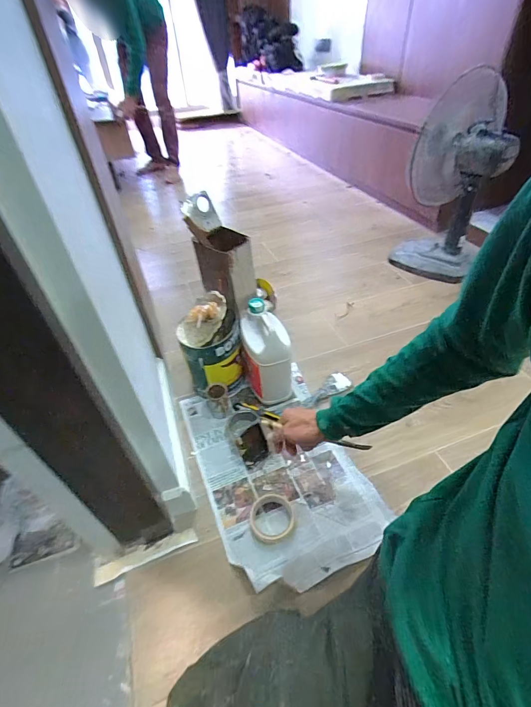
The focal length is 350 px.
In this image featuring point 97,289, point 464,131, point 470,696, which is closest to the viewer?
point 470,696

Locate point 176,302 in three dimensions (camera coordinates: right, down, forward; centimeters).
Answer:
(-34.6, -19.9, 136.2)

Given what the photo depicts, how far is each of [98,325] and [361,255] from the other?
132.4cm

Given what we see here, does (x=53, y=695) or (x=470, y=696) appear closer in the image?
(x=470, y=696)

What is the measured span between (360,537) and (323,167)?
246.4 cm

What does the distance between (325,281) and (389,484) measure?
81.6 centimetres

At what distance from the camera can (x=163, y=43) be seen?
148.3 cm

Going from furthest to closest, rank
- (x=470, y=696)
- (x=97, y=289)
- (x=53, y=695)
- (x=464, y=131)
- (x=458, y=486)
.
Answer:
(x=464, y=131), (x=97, y=289), (x=53, y=695), (x=458, y=486), (x=470, y=696)

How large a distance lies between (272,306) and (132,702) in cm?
95.5

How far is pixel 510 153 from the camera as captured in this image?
1.131m

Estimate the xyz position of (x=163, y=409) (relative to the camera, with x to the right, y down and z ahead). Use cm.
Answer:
(-26.1, 14.3, 90.2)

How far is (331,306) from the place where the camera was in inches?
49.80

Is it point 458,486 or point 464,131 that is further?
point 464,131

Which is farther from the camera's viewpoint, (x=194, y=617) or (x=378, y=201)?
(x=378, y=201)

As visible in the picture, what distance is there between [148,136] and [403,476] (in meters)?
2.470

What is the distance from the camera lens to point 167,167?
2.461m

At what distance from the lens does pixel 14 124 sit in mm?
559

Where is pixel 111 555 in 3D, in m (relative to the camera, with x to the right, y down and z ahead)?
(-0.308, 0.405, 0.701)

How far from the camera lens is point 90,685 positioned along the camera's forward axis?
0.578 m

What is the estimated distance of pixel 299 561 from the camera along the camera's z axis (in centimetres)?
66.3

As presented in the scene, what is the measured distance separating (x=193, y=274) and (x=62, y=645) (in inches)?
48.79

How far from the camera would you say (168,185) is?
224.9 centimetres

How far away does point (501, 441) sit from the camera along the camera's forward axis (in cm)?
32.4
